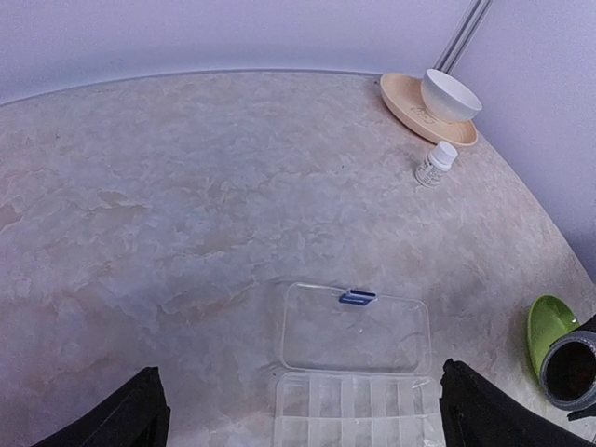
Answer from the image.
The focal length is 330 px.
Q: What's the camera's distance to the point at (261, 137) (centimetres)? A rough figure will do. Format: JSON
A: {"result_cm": 37}
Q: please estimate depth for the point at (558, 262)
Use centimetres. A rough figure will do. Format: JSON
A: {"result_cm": 42}
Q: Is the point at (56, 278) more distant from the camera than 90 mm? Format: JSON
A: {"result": true}
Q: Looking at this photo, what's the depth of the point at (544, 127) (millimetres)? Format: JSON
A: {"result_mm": 532}
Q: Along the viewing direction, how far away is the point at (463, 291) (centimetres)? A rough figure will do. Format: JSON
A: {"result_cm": 32}
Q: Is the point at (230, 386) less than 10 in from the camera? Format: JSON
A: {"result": true}
